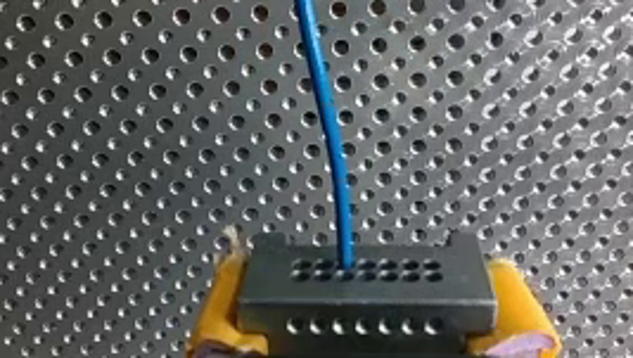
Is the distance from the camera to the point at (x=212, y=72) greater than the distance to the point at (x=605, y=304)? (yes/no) no
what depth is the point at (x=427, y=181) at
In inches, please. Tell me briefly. Looks like 16.1 in.
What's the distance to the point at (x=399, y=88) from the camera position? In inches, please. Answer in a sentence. The camera is 15.1 in from the point at (x=399, y=88).
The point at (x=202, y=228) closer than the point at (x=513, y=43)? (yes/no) no
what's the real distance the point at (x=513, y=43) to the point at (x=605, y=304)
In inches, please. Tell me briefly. About 7.6 in apart.
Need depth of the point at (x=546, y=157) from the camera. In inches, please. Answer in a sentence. The depth is 15.8 in.
